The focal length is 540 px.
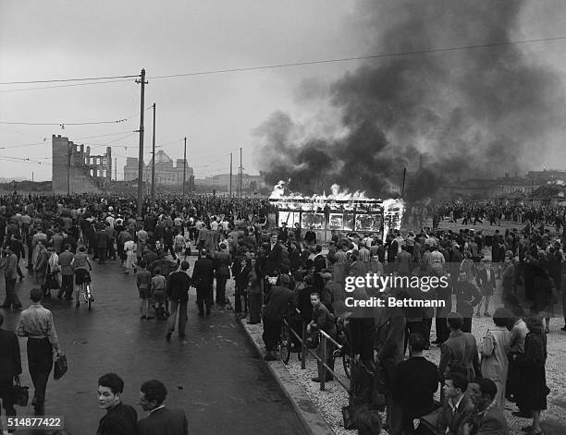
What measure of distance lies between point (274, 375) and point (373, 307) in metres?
1.90

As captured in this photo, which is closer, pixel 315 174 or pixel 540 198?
pixel 315 174

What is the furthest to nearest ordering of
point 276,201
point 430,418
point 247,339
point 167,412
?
point 276,201, point 247,339, point 430,418, point 167,412

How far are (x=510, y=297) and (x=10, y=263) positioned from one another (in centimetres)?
994

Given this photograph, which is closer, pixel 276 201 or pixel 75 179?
pixel 276 201

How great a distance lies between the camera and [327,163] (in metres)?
48.9

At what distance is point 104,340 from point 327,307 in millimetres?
3894

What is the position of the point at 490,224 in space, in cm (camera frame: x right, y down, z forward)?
(1623, 58, 4256)

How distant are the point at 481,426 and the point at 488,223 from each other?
1809 inches

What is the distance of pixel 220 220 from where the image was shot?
27078mm

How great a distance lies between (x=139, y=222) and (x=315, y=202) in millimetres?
7974

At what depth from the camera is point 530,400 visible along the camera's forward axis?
5.72 meters

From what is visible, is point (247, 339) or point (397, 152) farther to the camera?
point (397, 152)

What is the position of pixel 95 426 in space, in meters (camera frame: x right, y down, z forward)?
(-2.00, 2.23, 5.81)

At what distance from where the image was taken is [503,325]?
5.70 m

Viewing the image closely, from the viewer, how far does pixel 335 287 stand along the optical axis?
7922 mm

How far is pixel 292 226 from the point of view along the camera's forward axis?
25.0 m

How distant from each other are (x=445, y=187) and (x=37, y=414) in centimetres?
5434

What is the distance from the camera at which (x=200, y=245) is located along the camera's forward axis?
63.1 ft

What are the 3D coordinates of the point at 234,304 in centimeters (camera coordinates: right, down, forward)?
(-112, 201, 1262)

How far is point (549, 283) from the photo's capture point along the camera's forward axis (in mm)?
10727

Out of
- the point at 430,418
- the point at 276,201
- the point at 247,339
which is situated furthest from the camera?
the point at 276,201

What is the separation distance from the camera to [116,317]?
426 inches
